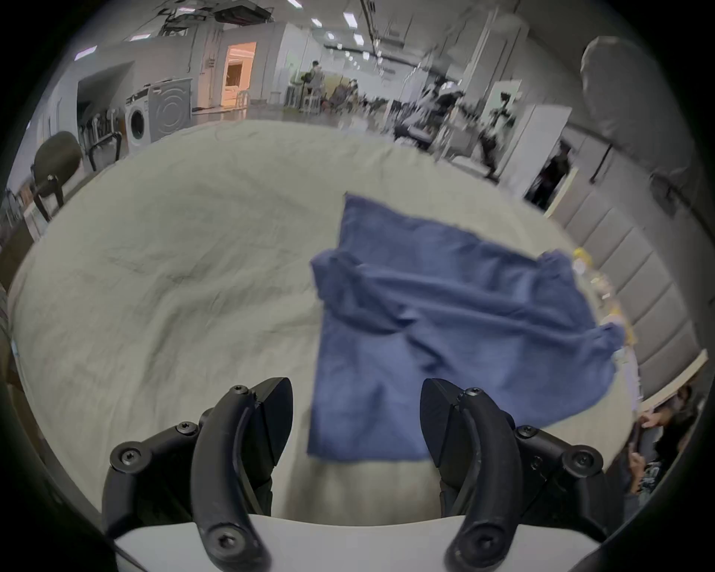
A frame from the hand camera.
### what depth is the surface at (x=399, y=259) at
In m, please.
That's 0.226 m.

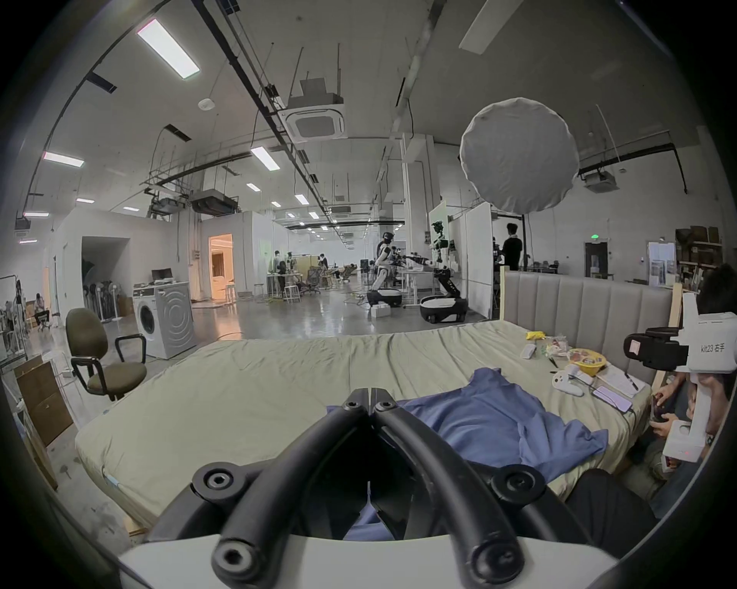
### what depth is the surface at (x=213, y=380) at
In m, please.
That's 0.691 m.

